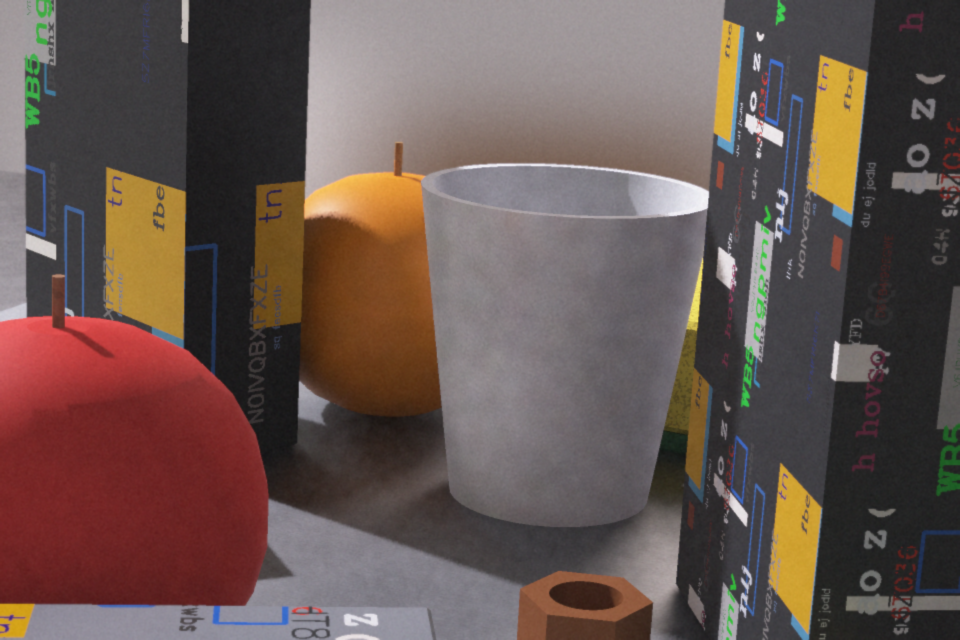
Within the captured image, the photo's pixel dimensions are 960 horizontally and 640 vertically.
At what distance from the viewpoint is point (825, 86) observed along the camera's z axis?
0.354 meters

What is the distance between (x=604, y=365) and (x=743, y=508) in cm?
8.5

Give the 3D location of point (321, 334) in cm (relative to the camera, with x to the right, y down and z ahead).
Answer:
(-4.6, 0.4, 54.8)

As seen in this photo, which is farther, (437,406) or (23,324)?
(437,406)

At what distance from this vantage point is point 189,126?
499mm

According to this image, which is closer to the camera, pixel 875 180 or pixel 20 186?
pixel 875 180

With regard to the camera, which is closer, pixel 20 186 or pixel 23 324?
pixel 23 324

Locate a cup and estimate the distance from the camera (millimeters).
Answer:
(558, 332), 473 millimeters

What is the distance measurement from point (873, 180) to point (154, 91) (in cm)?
23.7

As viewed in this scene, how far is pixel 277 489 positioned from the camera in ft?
1.675

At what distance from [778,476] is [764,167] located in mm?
65

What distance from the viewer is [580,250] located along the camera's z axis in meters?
0.465

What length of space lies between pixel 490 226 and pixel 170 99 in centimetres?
9.9

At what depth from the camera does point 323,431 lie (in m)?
0.563

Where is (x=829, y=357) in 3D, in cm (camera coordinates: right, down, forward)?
(6.5, 0.7, 34.9)

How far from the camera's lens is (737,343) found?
0.409m

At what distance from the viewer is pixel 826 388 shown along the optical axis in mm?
350

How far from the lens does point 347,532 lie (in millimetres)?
482
